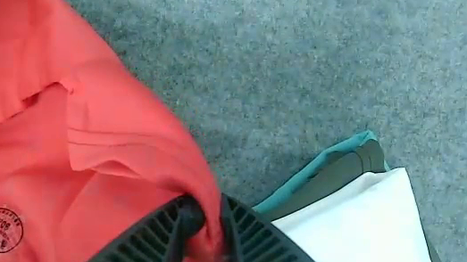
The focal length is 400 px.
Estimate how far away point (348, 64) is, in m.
0.331
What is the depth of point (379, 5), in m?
0.337
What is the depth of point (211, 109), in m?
0.298
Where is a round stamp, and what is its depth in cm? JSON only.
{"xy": [1, 231], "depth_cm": 20.8}
